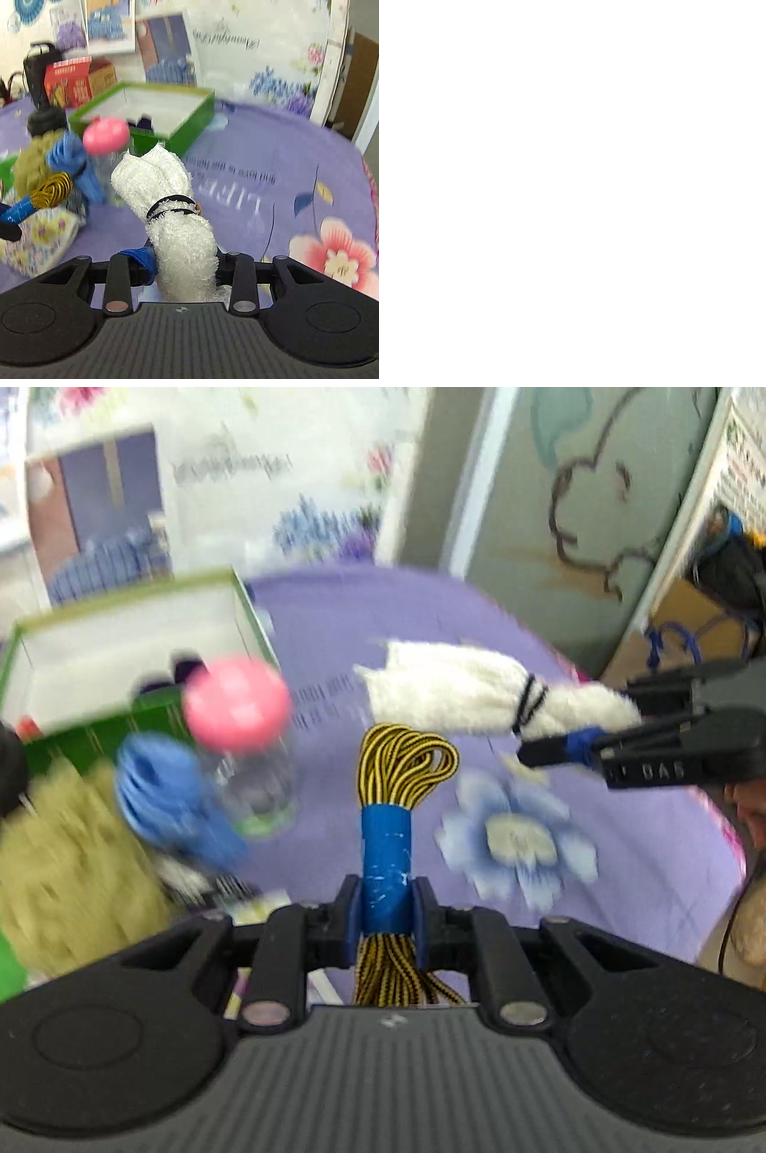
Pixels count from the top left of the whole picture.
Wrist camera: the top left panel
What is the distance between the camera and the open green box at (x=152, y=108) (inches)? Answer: The open green box at (x=152, y=108) sits about 21.7 inches away.
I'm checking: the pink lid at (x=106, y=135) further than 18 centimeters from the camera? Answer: Yes
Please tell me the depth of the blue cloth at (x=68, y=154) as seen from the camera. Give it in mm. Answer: 265 millimeters, roughly.
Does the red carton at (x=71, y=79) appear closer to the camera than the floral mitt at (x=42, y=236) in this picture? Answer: No
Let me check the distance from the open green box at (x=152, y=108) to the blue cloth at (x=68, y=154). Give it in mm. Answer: Somewhere around 342 millimeters.
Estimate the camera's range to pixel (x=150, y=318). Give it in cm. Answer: I'd say 5.1 centimeters.
